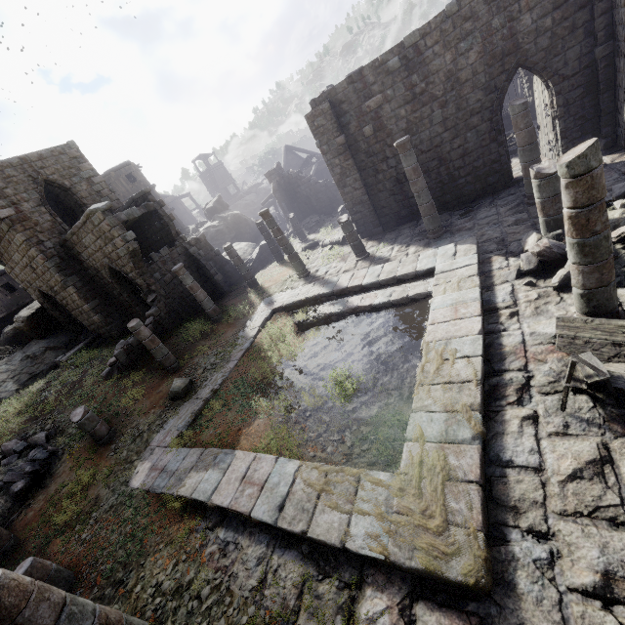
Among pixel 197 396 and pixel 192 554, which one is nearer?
pixel 192 554

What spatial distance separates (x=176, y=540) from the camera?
6742 millimetres

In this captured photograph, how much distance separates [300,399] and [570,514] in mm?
6119

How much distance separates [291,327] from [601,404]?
9.77 m

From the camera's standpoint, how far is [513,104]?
960 cm

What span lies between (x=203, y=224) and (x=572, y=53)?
31.3 metres

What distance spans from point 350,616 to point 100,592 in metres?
5.58

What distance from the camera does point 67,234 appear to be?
16.2 metres

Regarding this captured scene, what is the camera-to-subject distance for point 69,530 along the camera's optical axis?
8.50 meters

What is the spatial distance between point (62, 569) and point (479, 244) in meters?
14.2

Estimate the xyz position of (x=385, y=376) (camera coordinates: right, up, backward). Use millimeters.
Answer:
(1884, -1657, -8094)

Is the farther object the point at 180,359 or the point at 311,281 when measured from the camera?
the point at 311,281

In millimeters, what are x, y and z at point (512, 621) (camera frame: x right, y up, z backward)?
(2295, -3553, -3592)

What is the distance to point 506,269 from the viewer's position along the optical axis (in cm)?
874

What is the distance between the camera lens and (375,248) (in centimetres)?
1483

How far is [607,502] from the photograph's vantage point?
13.0 feet

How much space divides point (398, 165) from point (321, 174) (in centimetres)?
1896

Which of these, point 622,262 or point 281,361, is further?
point 281,361

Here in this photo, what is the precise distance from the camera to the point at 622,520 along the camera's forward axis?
378 cm

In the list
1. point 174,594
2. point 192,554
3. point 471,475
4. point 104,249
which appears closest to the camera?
point 471,475

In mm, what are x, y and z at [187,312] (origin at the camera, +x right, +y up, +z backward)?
(-7009, 27, -17453)

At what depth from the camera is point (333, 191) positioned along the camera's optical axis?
26234 millimetres

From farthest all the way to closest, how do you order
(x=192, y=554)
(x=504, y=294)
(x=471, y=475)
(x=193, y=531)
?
(x=504, y=294) → (x=193, y=531) → (x=192, y=554) → (x=471, y=475)
